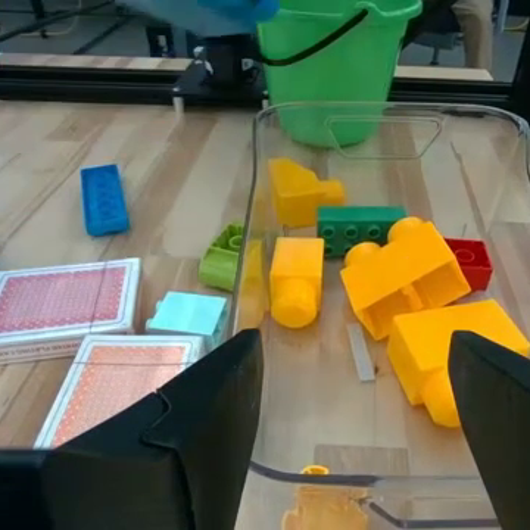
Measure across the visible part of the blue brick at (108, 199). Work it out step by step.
Physical size: about 3.0 cm
Edges: (85, 203), (123, 197)
Size in pixels = sqrt((123 - 85)^2 + (203 - 197)^2) = 38 px
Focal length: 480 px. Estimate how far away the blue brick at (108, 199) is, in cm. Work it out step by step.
Distance from the camera = focal length * physical size / size in pixels = 480 * 3.0 / 38 = 37.9 cm
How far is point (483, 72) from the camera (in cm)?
66.2
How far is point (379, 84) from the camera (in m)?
0.46
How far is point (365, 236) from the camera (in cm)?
33.4
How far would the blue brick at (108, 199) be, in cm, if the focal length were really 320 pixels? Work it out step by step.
Distance from the camera = focal length * physical size / size in pixels = 320 * 3.0 / 38 = 25.3 cm
